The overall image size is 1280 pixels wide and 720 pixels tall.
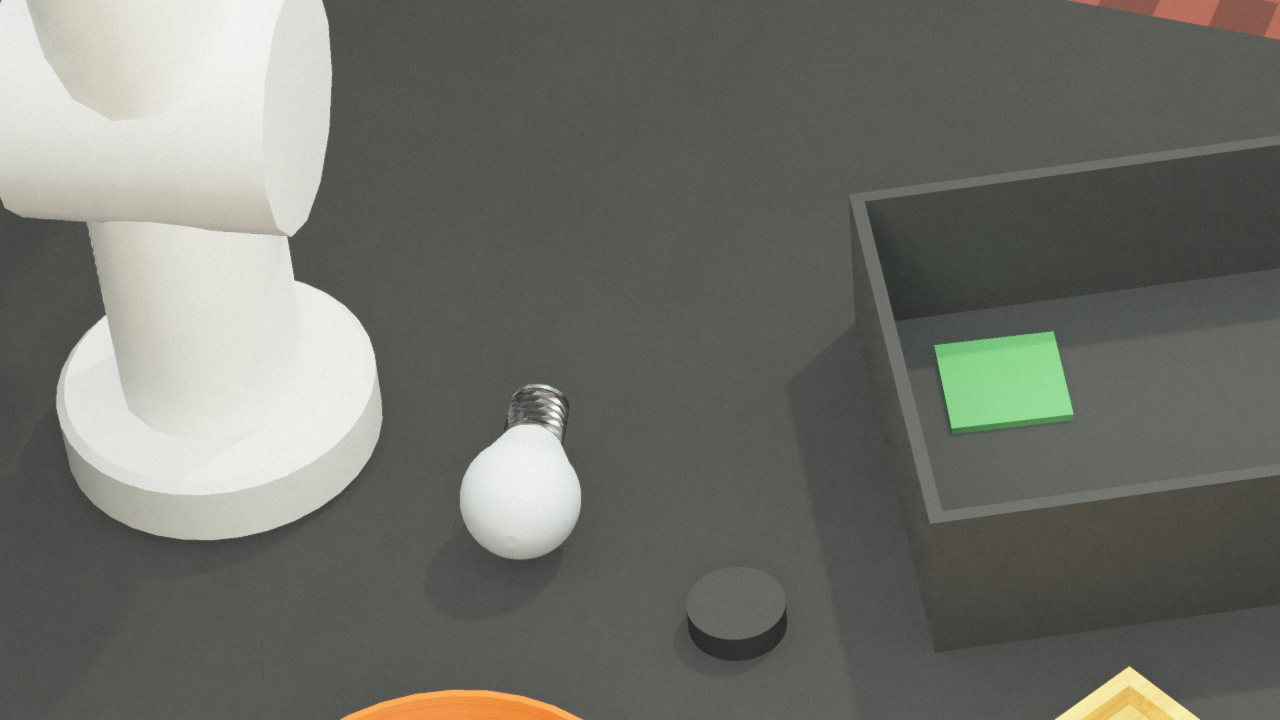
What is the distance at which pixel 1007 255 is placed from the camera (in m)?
1.894

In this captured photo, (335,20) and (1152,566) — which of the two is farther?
(335,20)

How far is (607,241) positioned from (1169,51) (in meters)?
0.285

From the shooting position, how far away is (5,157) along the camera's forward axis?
5.686 feet

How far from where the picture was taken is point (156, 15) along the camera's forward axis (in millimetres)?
1671

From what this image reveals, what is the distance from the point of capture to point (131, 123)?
1.715 m

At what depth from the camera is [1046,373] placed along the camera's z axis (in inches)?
73.90

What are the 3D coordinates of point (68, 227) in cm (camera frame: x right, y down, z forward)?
(-26.1, -6.1, 200.1)

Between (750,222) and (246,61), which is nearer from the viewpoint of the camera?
(246,61)

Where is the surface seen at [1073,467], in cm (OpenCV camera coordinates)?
(18.2, 4.5, 184.0)

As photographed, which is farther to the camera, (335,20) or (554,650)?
(335,20)

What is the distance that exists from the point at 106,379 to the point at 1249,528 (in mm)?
492

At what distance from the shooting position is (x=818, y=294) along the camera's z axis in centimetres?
193.3

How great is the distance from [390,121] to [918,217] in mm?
293

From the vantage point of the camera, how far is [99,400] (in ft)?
6.117

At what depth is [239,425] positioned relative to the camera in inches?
72.45

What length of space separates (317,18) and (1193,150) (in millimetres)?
383

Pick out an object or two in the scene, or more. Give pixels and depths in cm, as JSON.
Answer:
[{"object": "bulb", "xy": [524, 480], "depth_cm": 179.4}]
